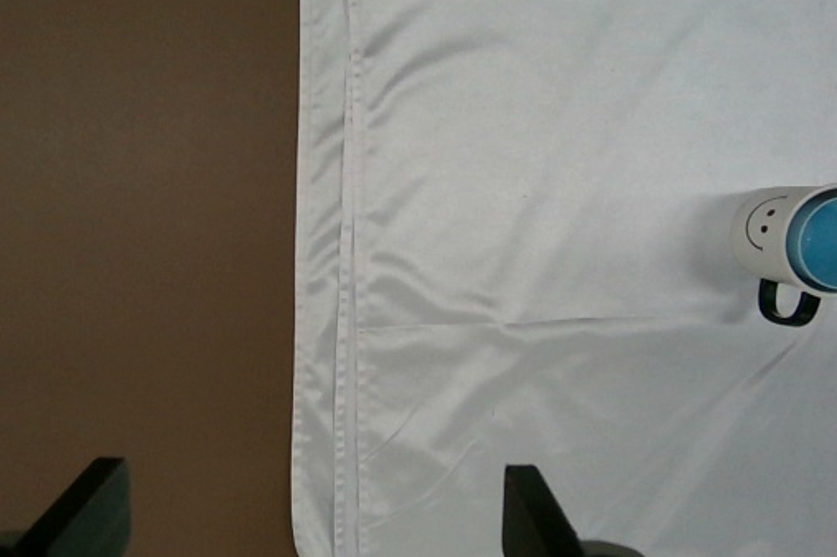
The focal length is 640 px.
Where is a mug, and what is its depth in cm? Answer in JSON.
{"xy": [804, 238], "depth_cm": 51.6}
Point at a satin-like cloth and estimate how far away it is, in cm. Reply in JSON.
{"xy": [544, 112], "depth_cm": 59.4}
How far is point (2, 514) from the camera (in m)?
0.649
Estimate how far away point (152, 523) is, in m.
0.647
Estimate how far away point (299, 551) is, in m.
0.642
